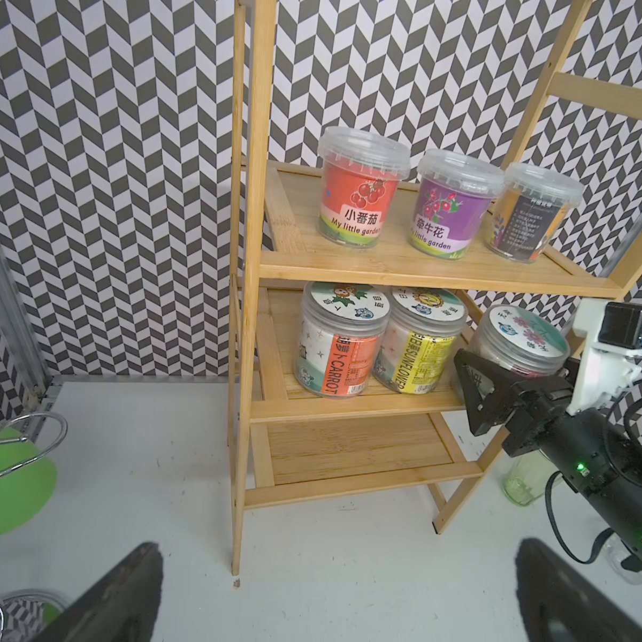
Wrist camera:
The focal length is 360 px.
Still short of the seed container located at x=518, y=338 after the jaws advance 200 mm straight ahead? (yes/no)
yes
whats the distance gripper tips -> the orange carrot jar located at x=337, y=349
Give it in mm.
230 mm.
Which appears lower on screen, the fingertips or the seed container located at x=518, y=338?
In the picture, the fingertips appear lower than the seed container located at x=518, y=338.
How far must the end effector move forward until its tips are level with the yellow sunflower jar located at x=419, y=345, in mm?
About 252 mm along the axis.
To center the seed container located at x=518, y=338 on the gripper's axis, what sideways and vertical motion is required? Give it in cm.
The sideways and vertical offset from the gripper's axis to the seed container located at x=518, y=338 is 18.6 cm to the right and 6.0 cm down.
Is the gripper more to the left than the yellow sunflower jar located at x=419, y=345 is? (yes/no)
yes
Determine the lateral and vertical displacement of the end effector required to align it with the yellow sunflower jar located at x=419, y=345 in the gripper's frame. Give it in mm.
The gripper should go 95 mm to the right and 71 mm down.
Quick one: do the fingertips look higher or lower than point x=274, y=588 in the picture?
In the picture, the fingertips appear higher than point x=274, y=588.
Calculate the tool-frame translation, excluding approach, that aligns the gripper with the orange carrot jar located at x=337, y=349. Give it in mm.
The alignment correction needed for the orange carrot jar located at x=337, y=349 in the gripper frame is 14 mm to the right and 60 mm down.
